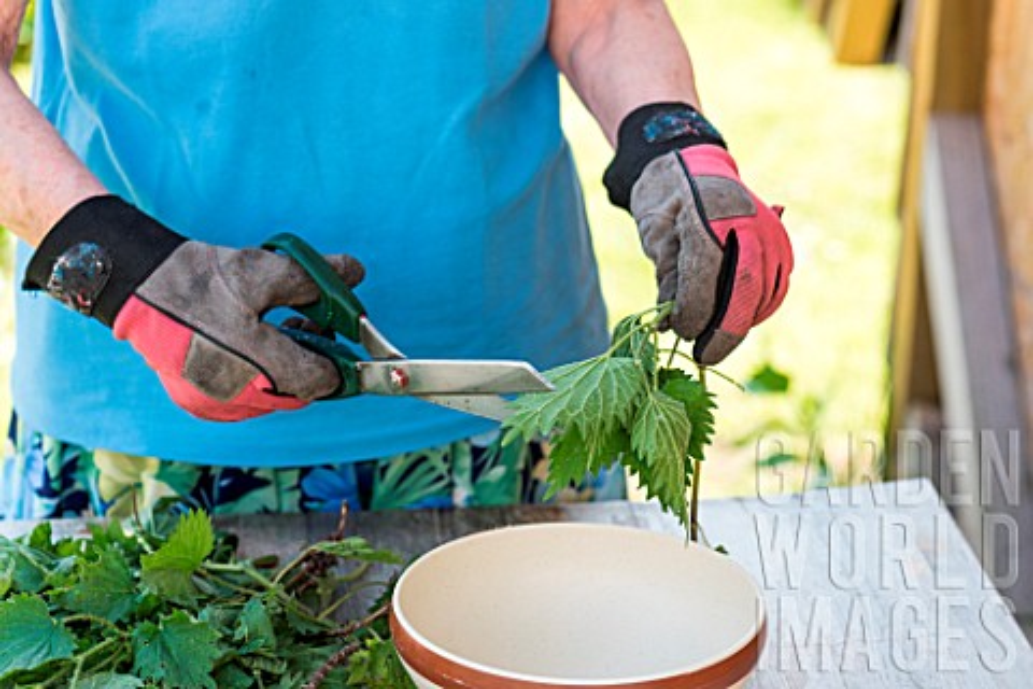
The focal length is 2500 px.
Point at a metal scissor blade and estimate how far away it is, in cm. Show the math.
Position in the image: (450, 377)
Edge pixels: (360, 375), (552, 386)
Size in the image = √((552 − 360)² + (386 − 375)²) = 192 px
Physical size ≈ 11.2 cm
Depth = focal length × physical size ÷ size in the image = 2500 × 11.2 ÷ 192 = 145.8 cm
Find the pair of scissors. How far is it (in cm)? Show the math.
Position in the image: (388, 358)
Edge pixels: (263, 246), (511, 412)
Size in the image = √((511 − 263)² + (412 − 246)²) = 298 px
Physical size ≈ 17.5 cm
Depth = focal length × physical size ÷ size in the image = 2500 × 17.5 ÷ 298 = 146.8 cm
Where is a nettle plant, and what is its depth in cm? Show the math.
Position in the image: (627, 416)
Edge pixels: (519, 397), (711, 438)
Size in the image = √((711 − 519)² + (438 − 397)²) = 196 px
Physical size ≈ 10.6 cm
Depth = focal length × physical size ÷ size in the image = 2500 × 10.6 ÷ 196 = 135.2 cm
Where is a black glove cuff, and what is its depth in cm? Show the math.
Position in the image: (100, 257)
Edge pixels: (22, 287), (164, 227)
Size in the image = √((164 − 22)² + (287 − 227)²) = 154 px
Physical size ≈ 9.0 cm
Depth = focal length × physical size ÷ size in the image = 2500 × 9.0 ÷ 154 = 146.1 cm
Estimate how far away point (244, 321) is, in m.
1.438
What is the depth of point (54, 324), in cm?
169.2
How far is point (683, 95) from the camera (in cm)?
162.2
